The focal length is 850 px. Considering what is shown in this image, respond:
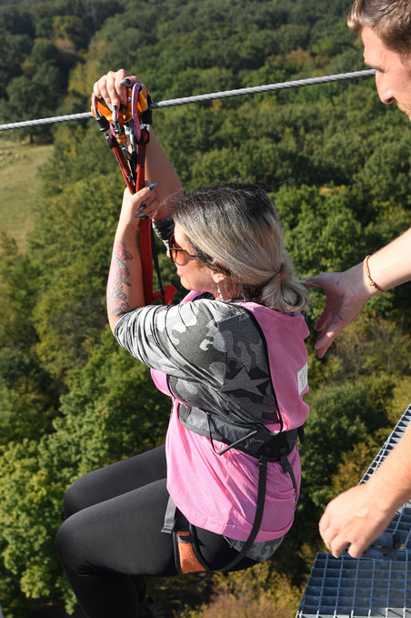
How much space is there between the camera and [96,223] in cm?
3578

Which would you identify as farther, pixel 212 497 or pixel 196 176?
pixel 196 176

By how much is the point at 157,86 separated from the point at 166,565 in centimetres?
5471

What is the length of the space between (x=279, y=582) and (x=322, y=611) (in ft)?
55.8

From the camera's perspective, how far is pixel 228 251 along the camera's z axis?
2.85m

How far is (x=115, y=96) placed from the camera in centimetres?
342

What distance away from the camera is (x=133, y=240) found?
10.6ft

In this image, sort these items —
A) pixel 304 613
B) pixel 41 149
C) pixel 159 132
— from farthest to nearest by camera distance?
pixel 41 149
pixel 159 132
pixel 304 613

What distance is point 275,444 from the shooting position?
3021 millimetres

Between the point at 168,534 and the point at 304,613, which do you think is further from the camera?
the point at 304,613

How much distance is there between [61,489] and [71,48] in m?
65.4

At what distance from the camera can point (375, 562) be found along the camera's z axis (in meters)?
5.10

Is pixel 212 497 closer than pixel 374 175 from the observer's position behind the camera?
Yes

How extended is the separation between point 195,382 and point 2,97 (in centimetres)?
7753

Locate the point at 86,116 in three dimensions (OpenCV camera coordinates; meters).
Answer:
(-0.51, -0.82, 3.75)

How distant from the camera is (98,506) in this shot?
3371mm

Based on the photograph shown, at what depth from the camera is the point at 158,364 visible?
9.53ft

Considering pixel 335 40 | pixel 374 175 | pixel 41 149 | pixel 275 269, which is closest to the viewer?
pixel 275 269

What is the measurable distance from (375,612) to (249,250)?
2.62m

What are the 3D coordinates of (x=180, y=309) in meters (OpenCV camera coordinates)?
(-0.08, 0.00, 2.84)

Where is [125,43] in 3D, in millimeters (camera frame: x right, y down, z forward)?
(-6457, -21666, 72007)

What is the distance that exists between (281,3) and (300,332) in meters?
78.9

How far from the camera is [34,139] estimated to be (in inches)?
2937
